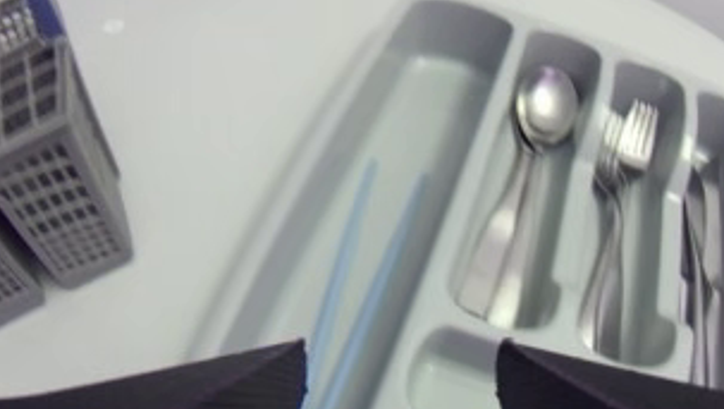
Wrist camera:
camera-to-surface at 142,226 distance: 31.4 centimetres.
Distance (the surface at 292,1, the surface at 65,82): 27.3 centimetres.
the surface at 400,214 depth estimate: 32.2 centimetres.
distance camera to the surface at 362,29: 43.3 centimetres.
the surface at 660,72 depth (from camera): 33.5 centimetres.
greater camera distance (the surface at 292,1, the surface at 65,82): The surface at 292,1.
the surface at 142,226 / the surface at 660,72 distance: 36.1 centimetres.
